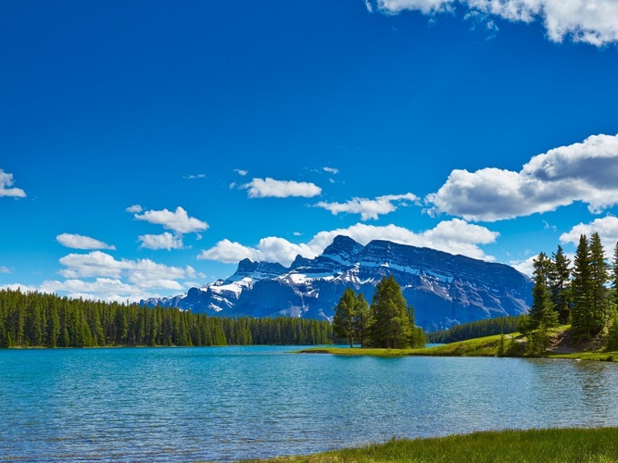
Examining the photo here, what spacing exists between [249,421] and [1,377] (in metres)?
52.5

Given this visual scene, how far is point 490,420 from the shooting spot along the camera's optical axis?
37.8 meters

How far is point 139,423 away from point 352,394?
21935 millimetres

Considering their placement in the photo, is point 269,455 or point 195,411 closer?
point 269,455

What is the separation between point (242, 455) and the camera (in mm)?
28333

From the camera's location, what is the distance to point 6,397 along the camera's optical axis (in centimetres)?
5221

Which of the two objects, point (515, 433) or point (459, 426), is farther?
point (459, 426)

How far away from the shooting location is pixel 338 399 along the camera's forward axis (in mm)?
49600

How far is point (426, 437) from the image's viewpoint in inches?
1226

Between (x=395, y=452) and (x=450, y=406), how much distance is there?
2122cm

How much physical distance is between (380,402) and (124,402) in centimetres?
2233

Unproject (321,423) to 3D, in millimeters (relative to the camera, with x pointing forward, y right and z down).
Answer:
(37323, 877, 12830)

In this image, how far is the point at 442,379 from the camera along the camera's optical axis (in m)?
66.5

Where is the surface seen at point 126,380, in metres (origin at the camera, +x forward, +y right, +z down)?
(72.81, -23.50, 19.23)

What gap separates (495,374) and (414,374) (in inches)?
408

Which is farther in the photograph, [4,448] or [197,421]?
[197,421]

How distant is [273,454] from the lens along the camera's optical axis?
28535 millimetres

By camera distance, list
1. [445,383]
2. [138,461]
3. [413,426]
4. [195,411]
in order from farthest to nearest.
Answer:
[445,383]
[195,411]
[413,426]
[138,461]

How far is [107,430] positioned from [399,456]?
69.0 ft

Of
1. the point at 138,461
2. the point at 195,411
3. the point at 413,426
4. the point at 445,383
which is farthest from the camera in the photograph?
the point at 445,383

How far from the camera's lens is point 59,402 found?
4936 centimetres

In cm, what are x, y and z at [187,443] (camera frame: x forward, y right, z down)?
(3181, -684, 1198)

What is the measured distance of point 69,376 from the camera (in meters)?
77.8
